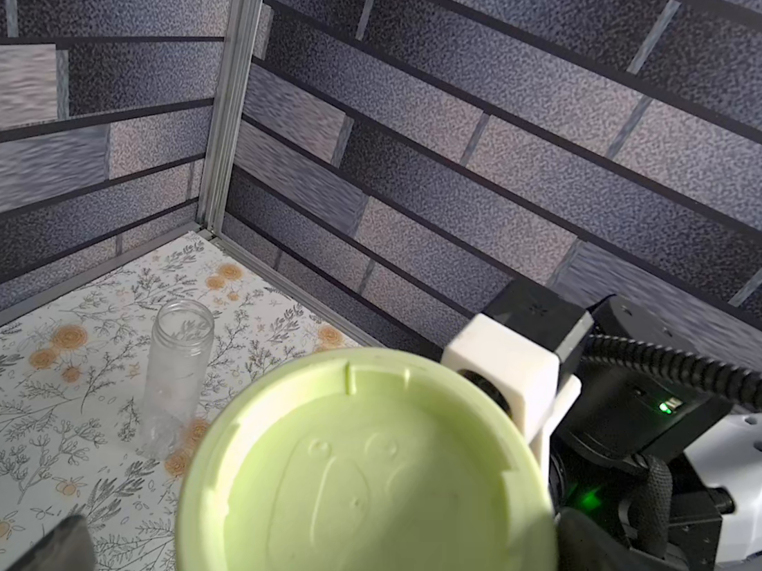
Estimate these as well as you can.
Question: Tool tip moves 0.71 m along its heading. Still short of the tall slim jar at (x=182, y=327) afterwards?
Answer: no

Question: From where the fingers are now, what move reaches the round lime-green lid? Give all three directions.
Answer: right: 0.010 m / down: 0.001 m / back: 0.003 m

